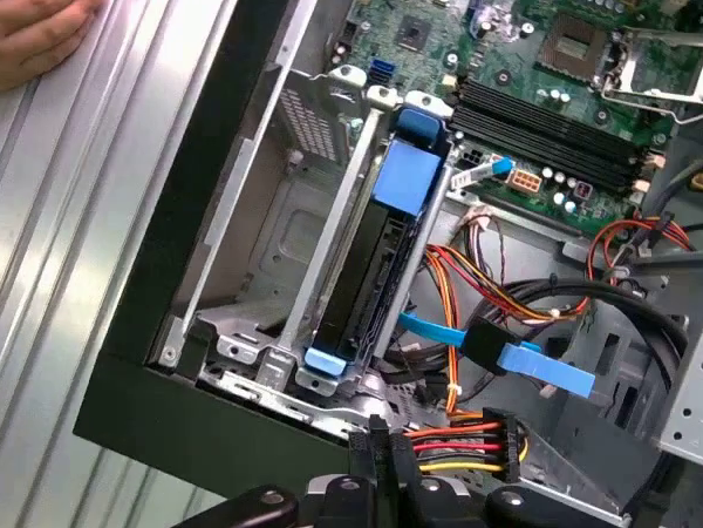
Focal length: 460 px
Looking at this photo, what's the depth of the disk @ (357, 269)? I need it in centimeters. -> It's 19.5 cm away.
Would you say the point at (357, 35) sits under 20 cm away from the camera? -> No
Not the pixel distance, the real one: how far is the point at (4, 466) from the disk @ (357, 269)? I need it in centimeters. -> That's roughly 35.2 cm.
